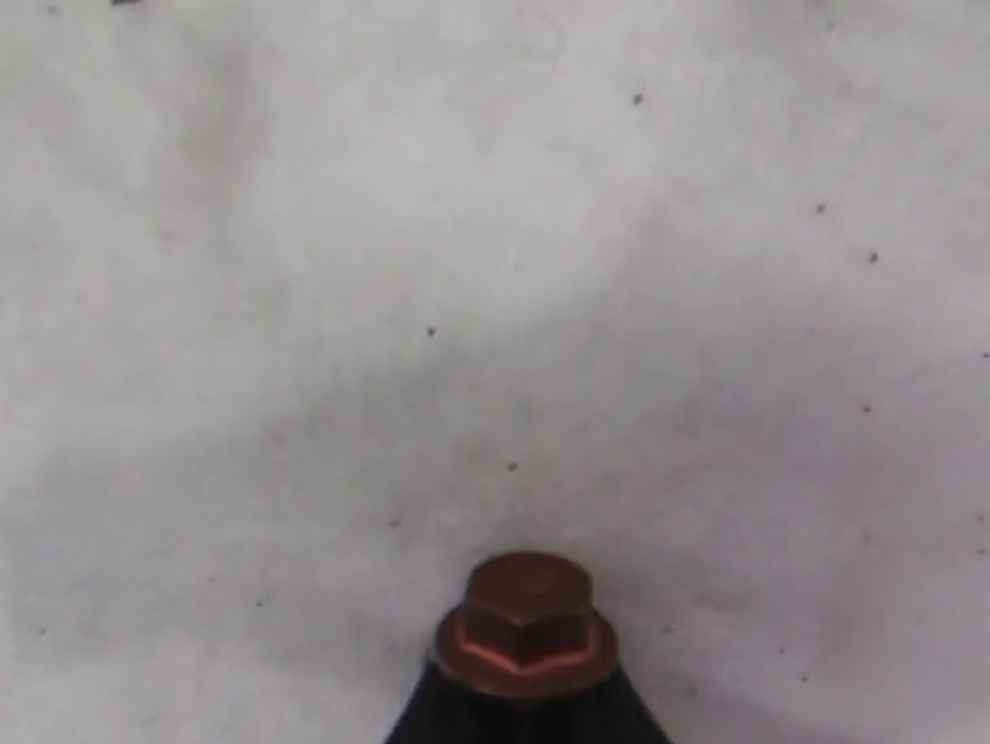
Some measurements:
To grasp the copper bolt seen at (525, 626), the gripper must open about 0.02 m.
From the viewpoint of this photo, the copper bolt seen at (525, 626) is 0.11 m away.
